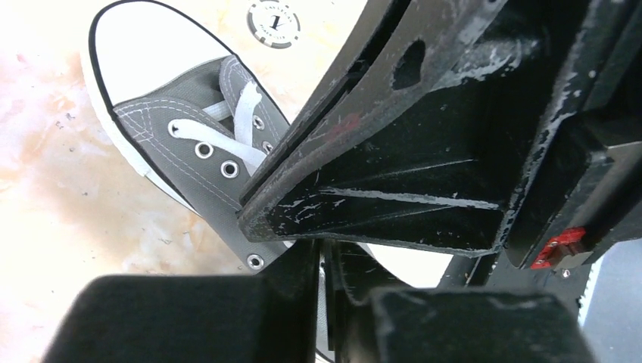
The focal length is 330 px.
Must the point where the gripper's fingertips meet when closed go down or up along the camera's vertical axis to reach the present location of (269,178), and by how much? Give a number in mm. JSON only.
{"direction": "up", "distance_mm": 20}

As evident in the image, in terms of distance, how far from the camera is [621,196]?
0.216 feet

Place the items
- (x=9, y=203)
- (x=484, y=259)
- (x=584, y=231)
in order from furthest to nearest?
(x=484, y=259), (x=9, y=203), (x=584, y=231)

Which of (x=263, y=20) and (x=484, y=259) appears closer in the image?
(x=263, y=20)

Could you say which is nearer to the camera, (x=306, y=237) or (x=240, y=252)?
(x=306, y=237)

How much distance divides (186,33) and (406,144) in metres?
0.153

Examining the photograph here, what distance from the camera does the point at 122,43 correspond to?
16.1 cm

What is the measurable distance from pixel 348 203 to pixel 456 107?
0.041 meters

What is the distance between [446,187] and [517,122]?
26 millimetres

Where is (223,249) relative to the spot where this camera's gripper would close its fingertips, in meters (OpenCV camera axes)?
(-0.064, 0.023, 0.054)

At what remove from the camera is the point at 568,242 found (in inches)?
3.13

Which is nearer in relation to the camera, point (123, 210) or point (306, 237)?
point (306, 237)

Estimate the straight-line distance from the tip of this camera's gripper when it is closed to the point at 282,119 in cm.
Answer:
8.3

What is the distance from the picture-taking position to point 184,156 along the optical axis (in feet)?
0.537

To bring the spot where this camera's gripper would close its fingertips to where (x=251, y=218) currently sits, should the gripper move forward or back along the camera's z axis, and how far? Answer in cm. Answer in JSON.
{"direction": "back", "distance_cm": 4.6}

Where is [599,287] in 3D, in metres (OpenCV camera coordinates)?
(0.293, 0.114, 0.347)

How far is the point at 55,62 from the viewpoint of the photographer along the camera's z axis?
18.4 cm

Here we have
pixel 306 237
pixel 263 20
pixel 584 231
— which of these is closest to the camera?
pixel 584 231

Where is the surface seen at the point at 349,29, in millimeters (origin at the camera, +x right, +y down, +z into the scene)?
(20, -129, 277)

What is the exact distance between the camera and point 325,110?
3.36 inches

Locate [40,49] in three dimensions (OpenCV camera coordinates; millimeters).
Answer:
(-161, -74, 182)

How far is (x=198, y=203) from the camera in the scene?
16.6 cm

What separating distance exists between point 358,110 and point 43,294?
0.191 metres

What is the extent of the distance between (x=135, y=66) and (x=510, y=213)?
17.5 cm

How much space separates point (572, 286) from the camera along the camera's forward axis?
1.072ft

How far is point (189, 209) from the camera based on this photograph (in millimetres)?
193

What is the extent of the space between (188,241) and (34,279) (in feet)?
0.242
